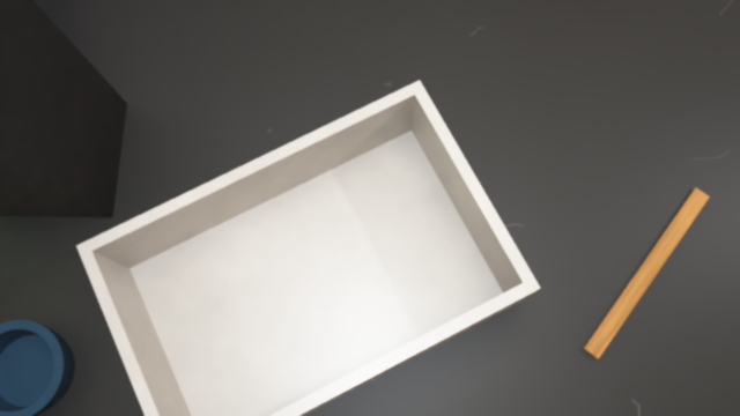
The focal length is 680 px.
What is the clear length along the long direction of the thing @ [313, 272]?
0.169 metres
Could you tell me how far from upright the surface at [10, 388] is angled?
90 degrees
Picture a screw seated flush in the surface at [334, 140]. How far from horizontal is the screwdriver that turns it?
1 degree
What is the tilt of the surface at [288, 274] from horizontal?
0 degrees
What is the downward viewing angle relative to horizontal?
75 degrees
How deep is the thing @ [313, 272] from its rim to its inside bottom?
0.048 metres
